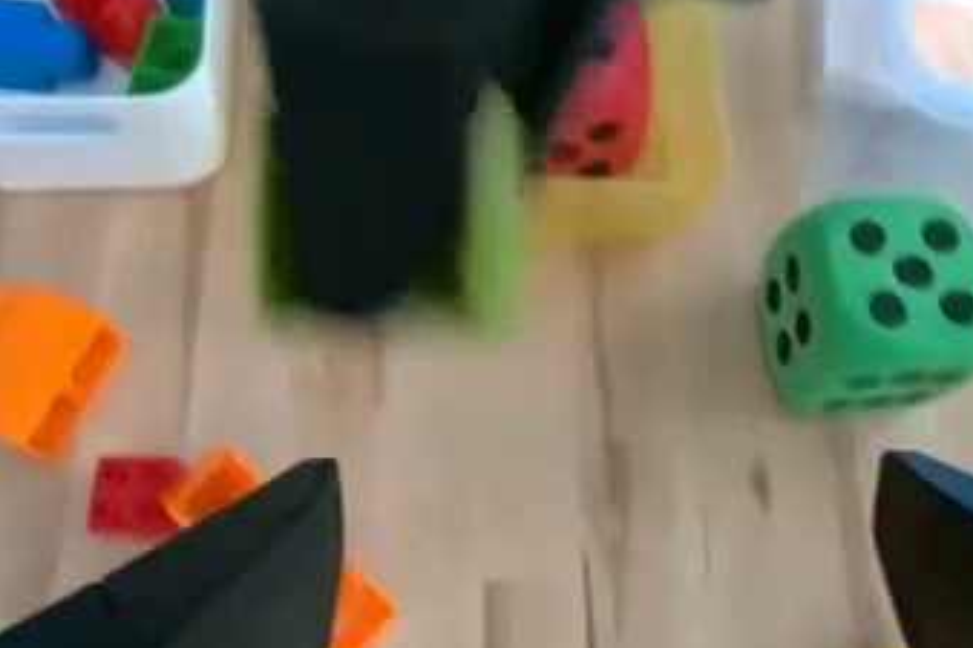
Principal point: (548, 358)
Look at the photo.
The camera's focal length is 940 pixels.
How would the fingertips need to move, in m along the camera axes x right, y up, z forward, to reach the green die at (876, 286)? Give x, y, z. Answer: 0.126, 0.044, 0.274
